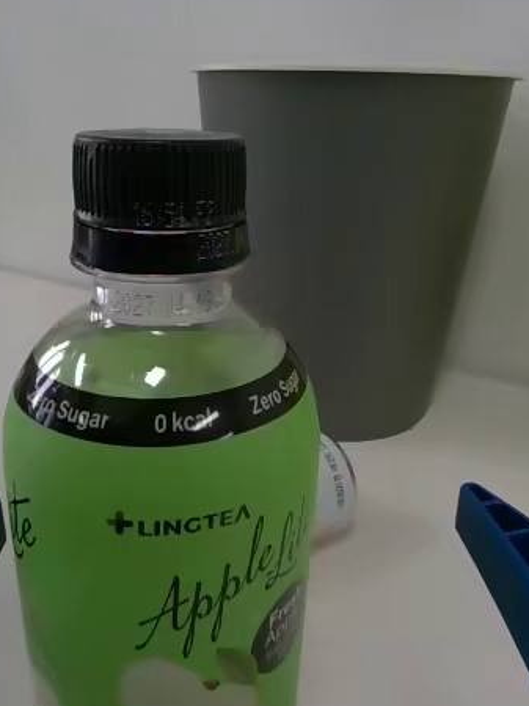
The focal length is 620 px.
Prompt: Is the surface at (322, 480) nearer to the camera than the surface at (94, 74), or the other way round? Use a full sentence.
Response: In this photo, of the surface at (94, 74) and the surface at (322, 480), the one closer to the camera is the surface at (322, 480).

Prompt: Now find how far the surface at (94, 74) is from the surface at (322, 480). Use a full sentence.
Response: The estimated distance from the surface at (94, 74) to the surface at (322, 480) is 465 mm.

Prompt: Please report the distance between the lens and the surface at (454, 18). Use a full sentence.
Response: The picture puts the surface at (454, 18) at a depth of 430 mm.

